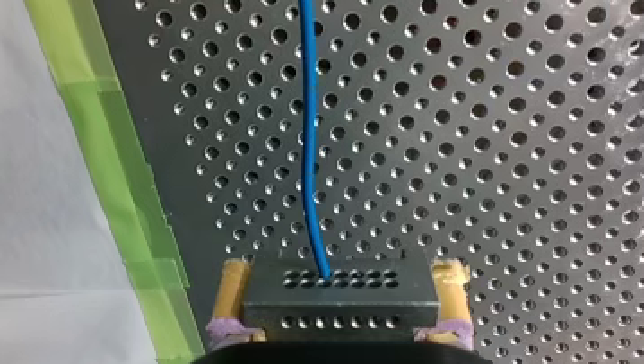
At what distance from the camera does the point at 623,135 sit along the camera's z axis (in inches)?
11.61

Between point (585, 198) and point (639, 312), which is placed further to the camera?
point (639, 312)

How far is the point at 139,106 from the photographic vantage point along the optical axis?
0.327 meters

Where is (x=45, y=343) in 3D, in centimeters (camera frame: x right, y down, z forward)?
(-22.5, 13.2, 44.4)

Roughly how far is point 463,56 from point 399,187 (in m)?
0.085

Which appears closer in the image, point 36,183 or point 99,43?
point 99,43

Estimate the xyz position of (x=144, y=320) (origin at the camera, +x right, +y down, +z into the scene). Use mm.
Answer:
(-134, 104, 408)

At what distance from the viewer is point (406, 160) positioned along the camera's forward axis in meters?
0.319

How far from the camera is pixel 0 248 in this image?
409 millimetres

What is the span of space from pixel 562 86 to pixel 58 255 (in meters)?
0.353

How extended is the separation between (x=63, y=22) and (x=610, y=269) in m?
0.356

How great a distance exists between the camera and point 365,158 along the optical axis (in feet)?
1.056

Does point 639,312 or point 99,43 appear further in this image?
point 639,312

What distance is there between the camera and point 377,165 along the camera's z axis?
32.4cm

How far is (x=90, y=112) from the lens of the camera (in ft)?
1.094

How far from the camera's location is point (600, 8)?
0.882 ft

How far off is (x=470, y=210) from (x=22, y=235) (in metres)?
0.316

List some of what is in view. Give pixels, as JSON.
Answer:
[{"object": "connector", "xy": [339, 303]}]
